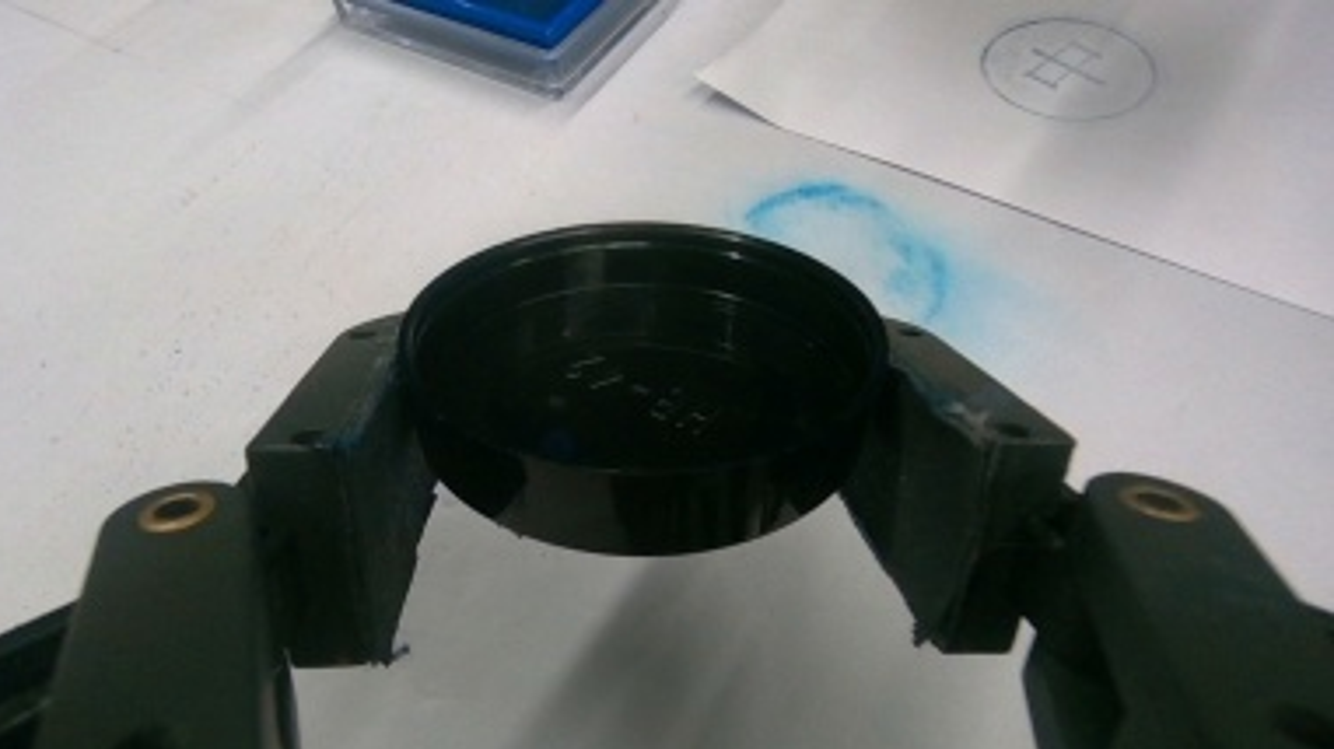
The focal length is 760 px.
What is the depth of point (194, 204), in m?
0.203
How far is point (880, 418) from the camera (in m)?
0.084
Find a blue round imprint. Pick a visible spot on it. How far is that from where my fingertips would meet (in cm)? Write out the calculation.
Where the fingertips would meet: pixel (625, 387), depth ≈ 10.8 cm
Blue round imprint: pixel (821, 218), depth ≈ 17.4 cm
Ahead = object depth - fingertip depth = 17.4 - 10.8 = 6.6 cm
Right of the fingertips ≈ 4.8 cm
Down from the fingertips ≈ -4.2 cm
Total distance = √(ahead² + right² + down²) = √(6.6² + 4.8² + (-4.2)²) = 9.2 cm
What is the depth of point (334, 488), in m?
0.068
